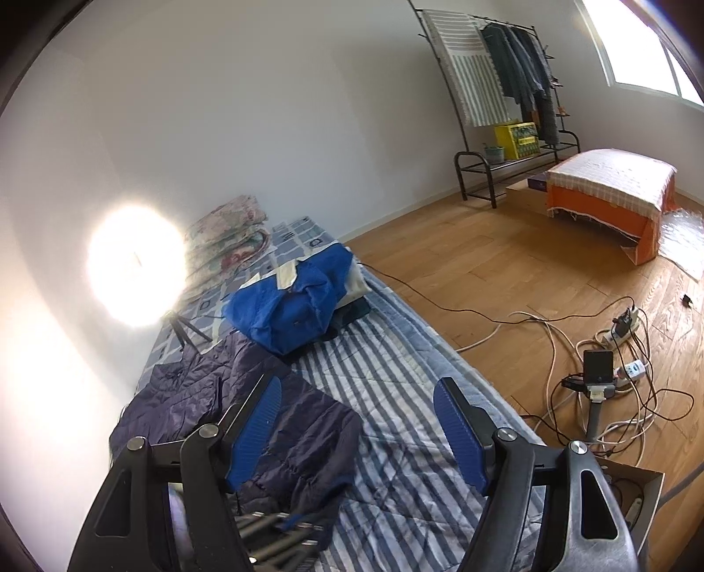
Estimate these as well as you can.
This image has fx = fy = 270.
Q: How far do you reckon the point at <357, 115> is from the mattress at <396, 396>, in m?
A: 1.814
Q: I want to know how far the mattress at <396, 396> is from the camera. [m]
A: 0.426
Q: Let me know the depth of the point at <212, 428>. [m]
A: 0.077
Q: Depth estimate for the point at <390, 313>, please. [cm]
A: 60.4
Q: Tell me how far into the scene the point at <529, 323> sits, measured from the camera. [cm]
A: 79.7
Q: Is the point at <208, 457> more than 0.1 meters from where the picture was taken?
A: No.
